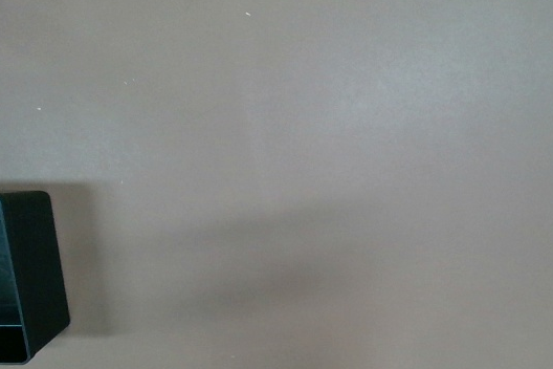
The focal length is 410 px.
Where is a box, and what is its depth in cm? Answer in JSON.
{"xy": [28, 268], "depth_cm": 55.3}
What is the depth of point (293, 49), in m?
0.556
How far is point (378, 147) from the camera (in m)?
0.583
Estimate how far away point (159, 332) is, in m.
0.665
